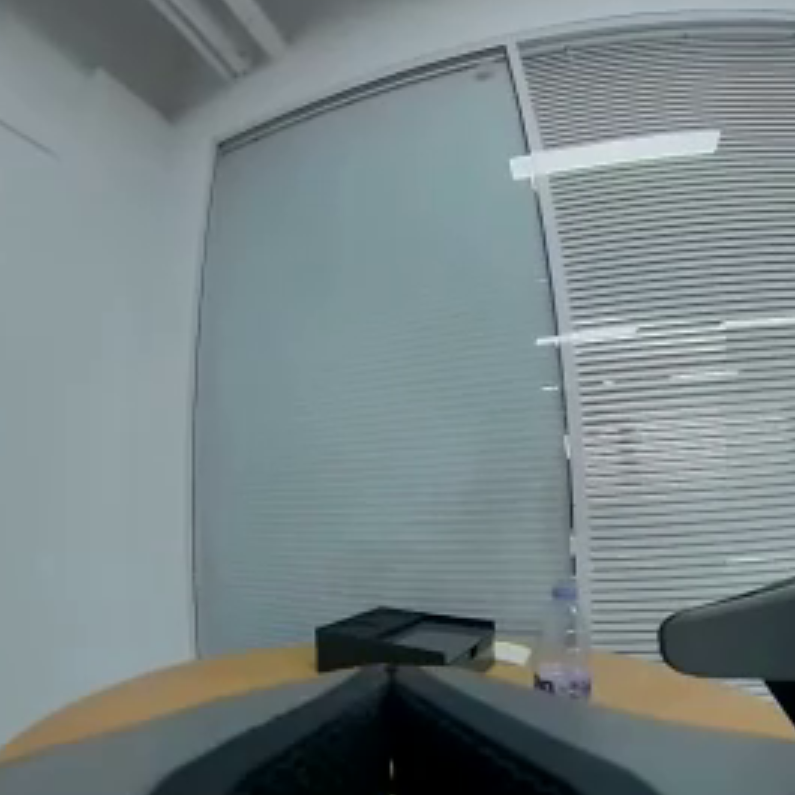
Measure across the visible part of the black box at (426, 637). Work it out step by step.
Real size ~ 31.1 cm
Edge pixels: (316, 639), (493, 636)
Size in the image = sqrt((493 - 316)**2 + (639 - 636)**2) = 177 px
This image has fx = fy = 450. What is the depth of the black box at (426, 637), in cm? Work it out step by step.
Distance from the camera = focal length * real size / size in the image = 450 * 31.1 / 177 = 79.1 cm
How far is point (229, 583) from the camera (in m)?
1.262
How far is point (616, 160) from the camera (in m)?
0.971
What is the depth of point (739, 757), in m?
0.053
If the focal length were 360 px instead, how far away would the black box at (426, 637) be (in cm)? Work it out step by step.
Distance from the camera = focal length * real size / size in the image = 360 * 31.1 / 177 = 63.3 cm
